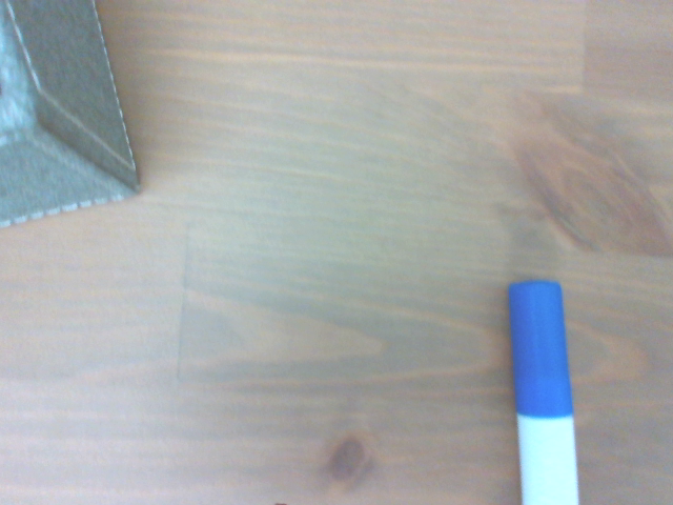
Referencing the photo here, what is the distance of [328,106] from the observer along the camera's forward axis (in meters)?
0.200

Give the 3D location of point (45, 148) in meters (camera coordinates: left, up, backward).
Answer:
(0.059, 0.020, -0.131)

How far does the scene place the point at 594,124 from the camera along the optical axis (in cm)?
20.5

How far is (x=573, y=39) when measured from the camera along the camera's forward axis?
0.206 metres

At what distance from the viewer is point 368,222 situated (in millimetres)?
198

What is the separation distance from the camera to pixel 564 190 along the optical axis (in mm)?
203

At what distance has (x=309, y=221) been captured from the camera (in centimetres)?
19.7

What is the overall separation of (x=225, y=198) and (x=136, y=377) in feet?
0.194

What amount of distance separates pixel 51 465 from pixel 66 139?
0.102m

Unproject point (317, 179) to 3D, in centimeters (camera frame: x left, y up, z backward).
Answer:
(0.6, 2.1, -19.8)

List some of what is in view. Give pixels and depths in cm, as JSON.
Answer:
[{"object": "marker", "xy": [543, 400], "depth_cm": 17.9}, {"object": "holder", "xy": [63, 116], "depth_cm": 13.7}]

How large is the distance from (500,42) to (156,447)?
0.163 meters

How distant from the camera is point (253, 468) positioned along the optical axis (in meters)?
0.189

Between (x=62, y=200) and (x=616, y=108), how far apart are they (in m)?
0.170

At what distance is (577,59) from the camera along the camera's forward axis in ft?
0.676
